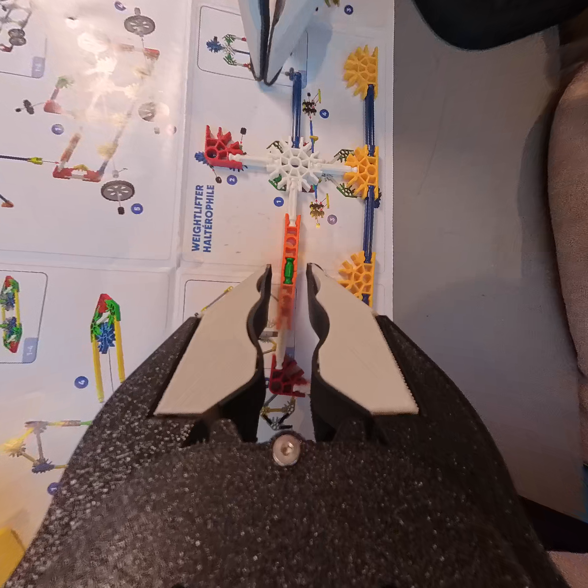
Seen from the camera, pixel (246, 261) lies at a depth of 161 mm.
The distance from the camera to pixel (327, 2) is 182 mm.
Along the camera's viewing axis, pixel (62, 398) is 139 mm out.
